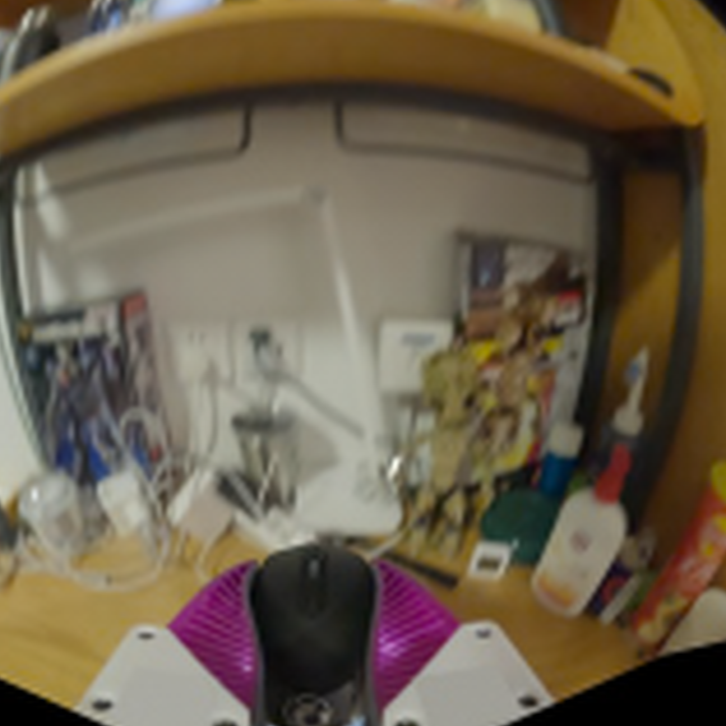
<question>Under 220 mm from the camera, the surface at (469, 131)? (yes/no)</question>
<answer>No</answer>
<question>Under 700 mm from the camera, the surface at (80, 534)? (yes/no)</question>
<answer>Yes</answer>
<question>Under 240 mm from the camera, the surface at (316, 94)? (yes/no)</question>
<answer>No</answer>
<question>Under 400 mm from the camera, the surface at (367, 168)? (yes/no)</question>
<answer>No</answer>
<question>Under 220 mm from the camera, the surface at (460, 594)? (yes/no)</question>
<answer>No</answer>
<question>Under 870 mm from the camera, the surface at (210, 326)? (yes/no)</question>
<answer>Yes</answer>
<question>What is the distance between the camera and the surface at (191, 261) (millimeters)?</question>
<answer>493 mm</answer>
